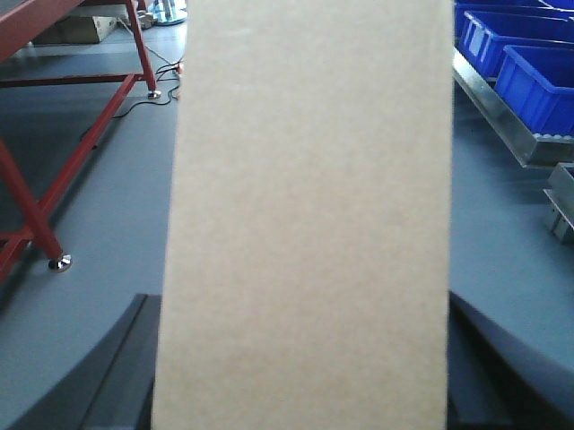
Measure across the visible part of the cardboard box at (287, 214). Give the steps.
Physical size ≈ 5.0 cm
Edge pixels: (170, 212), (450, 217)
Size in the image = √((450 − 170)² + (217 − 212)²) = 280 px
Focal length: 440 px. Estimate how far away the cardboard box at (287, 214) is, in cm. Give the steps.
Depth = focal length × physical size ÷ size in the image = 440 × 5.0 ÷ 280 = 7.9 cm
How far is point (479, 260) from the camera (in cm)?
126.4
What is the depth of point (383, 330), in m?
0.08
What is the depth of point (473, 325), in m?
0.09
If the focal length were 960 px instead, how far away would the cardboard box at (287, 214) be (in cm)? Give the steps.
Depth = focal length × physical size ÷ size in the image = 960 × 5.0 ÷ 280 = 17.1 cm
